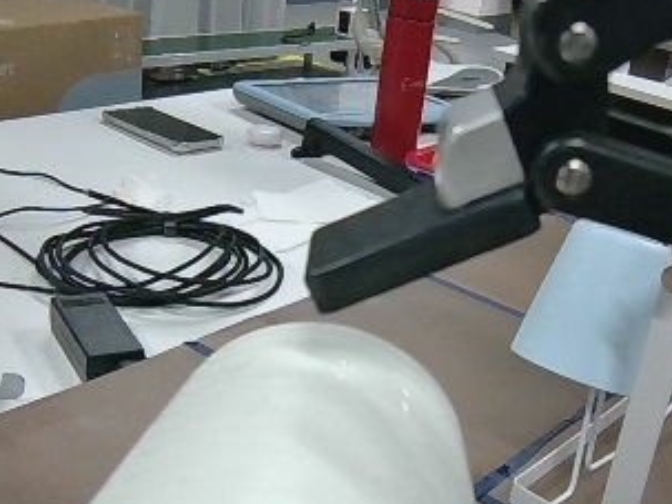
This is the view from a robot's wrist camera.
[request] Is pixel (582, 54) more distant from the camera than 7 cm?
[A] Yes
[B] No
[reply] A
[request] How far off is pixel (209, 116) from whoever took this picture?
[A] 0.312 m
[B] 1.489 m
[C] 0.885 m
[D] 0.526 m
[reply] B
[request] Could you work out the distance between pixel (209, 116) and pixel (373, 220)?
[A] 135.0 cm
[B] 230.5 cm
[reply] A
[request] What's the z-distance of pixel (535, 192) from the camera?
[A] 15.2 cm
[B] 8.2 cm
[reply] A
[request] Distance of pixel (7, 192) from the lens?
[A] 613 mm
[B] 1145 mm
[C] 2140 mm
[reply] B
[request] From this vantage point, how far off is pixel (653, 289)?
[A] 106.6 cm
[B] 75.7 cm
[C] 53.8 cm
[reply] C
